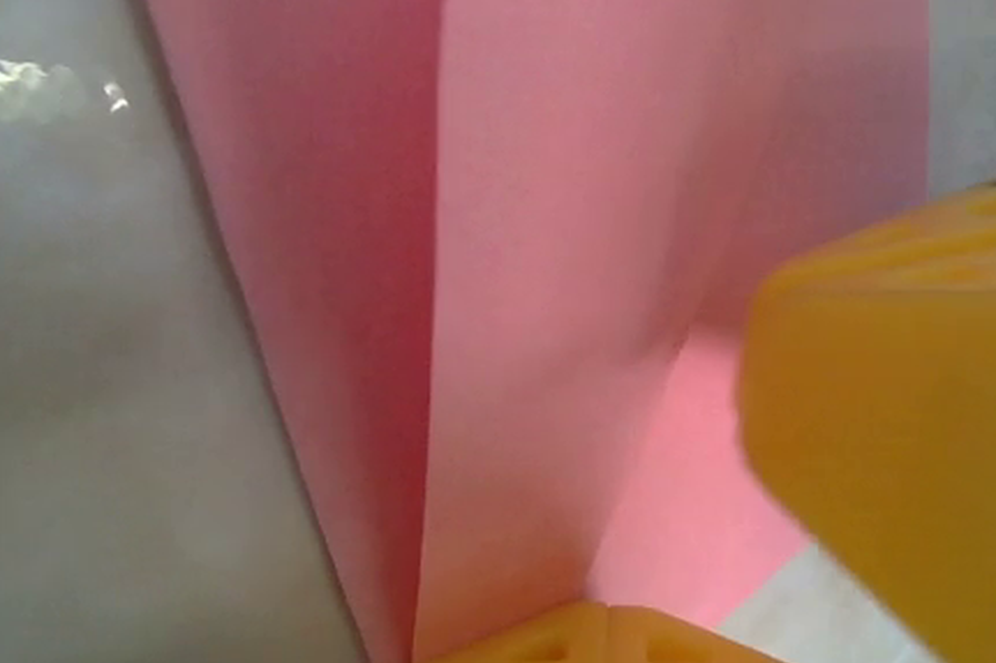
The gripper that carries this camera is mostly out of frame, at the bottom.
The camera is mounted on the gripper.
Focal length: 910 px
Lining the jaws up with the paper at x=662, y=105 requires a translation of 0 inches right and 2 inches up.
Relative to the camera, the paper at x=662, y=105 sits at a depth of 3 inches.
